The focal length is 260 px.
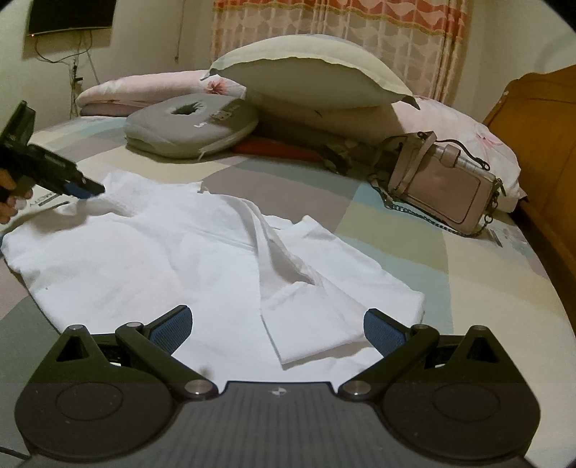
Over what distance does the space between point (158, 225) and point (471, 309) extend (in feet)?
1.297

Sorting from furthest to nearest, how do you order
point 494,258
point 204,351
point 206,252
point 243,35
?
point 243,35 → point 494,258 → point 206,252 → point 204,351

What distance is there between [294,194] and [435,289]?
0.255 m

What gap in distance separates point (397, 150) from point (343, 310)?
1.314 feet

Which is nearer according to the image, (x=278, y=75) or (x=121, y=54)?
(x=278, y=75)

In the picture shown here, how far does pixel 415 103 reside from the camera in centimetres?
39.8

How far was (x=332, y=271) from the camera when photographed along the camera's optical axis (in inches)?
11.24

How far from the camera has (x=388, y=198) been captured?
444mm

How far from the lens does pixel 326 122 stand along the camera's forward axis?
1.920 feet

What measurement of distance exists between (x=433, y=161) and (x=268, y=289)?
398 mm

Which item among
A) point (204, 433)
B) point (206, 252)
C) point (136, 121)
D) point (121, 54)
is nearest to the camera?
point (204, 433)

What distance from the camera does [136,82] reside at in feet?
2.638

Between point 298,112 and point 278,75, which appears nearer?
point 278,75

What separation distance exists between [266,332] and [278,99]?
554 millimetres

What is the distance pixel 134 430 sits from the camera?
0.037m

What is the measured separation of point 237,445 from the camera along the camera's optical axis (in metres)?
0.038

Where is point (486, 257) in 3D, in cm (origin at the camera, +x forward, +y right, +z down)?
(35.3, 35.2, 1.9)

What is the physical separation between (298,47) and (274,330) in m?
0.507

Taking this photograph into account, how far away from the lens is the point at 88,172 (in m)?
0.438

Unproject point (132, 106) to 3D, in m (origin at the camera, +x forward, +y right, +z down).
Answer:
(0.861, -0.588, -0.567)

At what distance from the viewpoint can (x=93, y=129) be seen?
0.736 m

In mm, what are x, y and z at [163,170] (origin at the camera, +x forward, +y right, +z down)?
(467, -218, -146)

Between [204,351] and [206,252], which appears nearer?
[204,351]
